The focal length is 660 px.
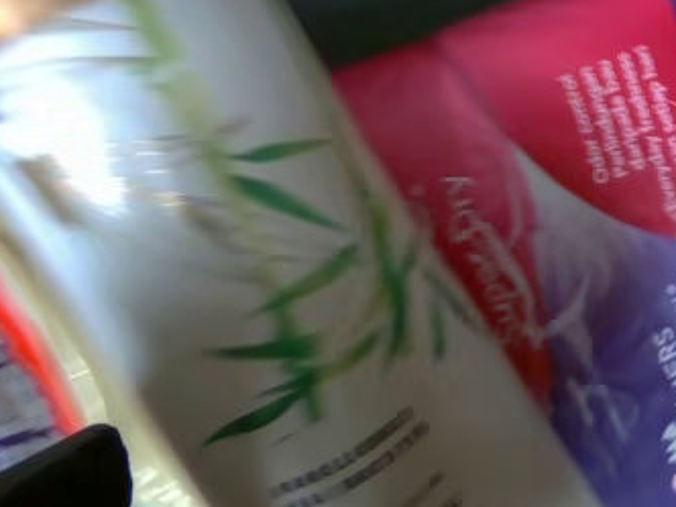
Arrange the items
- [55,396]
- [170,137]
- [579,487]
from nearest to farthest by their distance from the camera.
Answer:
[170,137]
[579,487]
[55,396]

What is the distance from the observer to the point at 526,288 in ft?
0.411

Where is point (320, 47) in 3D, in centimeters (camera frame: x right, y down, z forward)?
(-0.4, -5.5, 17.9)

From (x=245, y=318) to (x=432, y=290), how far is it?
0.095 ft

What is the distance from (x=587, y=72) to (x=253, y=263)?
0.074m

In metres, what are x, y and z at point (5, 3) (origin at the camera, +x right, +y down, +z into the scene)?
(-0.039, -0.030, 0.087)

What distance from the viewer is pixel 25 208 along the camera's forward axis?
0.096 metres

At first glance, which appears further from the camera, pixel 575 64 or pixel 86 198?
pixel 575 64

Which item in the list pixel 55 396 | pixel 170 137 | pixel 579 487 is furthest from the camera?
pixel 55 396

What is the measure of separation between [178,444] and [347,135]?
50 millimetres

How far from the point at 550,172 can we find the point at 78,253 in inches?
3.19

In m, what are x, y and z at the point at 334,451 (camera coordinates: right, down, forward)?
(0.000, 0.028, 0.098)

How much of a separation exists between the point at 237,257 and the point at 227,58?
0.026 meters

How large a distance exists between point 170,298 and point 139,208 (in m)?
0.013

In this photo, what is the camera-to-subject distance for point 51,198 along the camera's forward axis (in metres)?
0.093

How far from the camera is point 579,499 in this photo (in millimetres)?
115

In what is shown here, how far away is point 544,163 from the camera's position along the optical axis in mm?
123

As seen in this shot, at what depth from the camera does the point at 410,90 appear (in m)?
0.123

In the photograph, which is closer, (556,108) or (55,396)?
(556,108)

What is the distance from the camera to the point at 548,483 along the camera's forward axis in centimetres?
11.1

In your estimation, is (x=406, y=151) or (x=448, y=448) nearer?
(x=448, y=448)

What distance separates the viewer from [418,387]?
10.0cm

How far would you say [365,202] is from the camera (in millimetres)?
98
